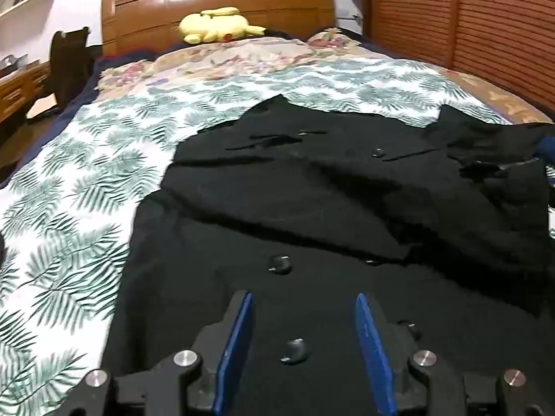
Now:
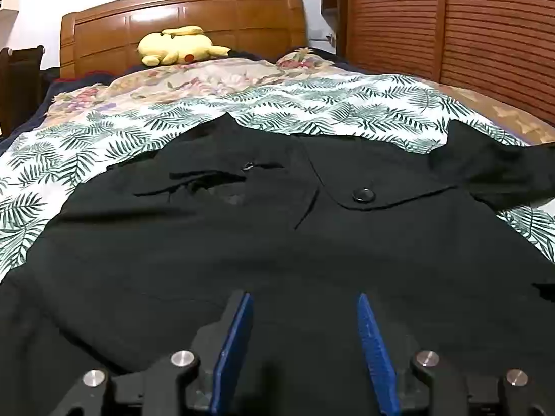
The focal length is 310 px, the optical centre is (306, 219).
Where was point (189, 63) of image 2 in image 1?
[228, 41]
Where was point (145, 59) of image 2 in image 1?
[187, 38]
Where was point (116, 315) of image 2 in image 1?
[240, 209]
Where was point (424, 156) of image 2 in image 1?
[422, 129]
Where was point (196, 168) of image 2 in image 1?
[268, 133]
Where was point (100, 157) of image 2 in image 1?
[180, 124]
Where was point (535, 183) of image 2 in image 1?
[503, 151]
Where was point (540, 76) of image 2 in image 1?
[535, 65]
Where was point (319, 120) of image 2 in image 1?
[348, 100]
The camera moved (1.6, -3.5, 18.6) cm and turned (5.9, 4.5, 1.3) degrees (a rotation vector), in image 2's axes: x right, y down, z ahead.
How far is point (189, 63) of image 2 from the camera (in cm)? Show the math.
Same point in image 1: (228, 41)
Lens distortion: too large to triangulate
Depth by eye ≈ 129.0 cm
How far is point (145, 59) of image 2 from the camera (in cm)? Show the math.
Same point in image 1: (187, 38)
Lens distortion: too large to triangulate
Depth by eye ≈ 118.0 cm
